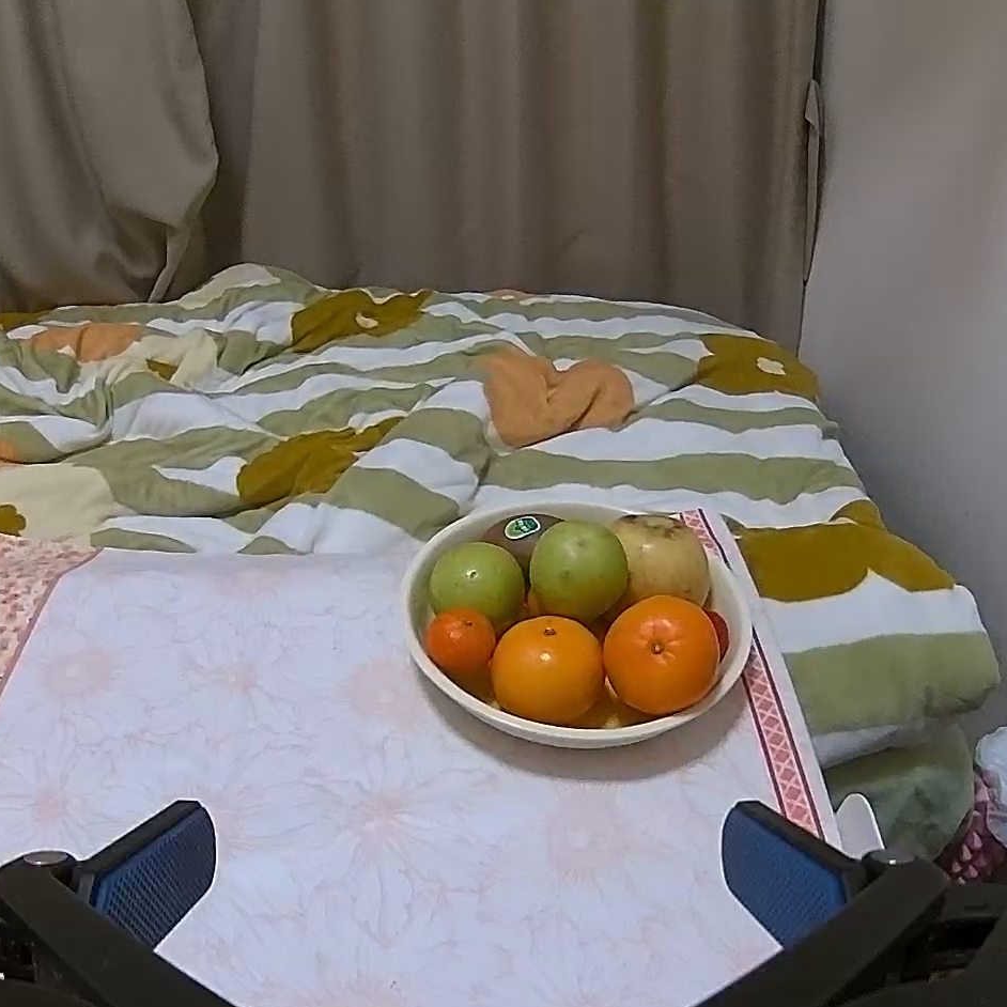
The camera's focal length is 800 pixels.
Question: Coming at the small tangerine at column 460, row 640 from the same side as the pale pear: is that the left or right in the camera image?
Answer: Right

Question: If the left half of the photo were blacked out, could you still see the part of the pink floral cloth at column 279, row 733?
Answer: No

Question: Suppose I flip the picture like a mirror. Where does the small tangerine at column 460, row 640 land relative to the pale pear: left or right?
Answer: Right

